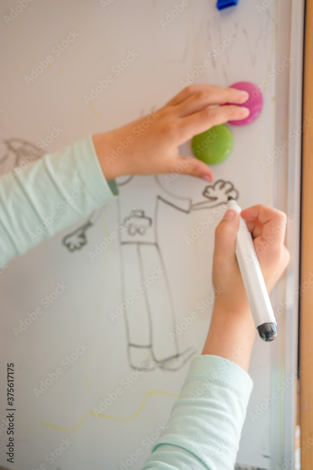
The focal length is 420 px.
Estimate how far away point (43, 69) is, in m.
0.472
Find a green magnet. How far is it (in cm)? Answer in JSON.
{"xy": [213, 144], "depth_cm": 40.0}
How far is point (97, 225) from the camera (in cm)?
45.7
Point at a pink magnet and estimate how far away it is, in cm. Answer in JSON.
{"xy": [249, 102], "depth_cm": 39.0}
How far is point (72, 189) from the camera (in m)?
0.391
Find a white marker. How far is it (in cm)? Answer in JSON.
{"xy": [253, 279], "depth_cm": 32.8}
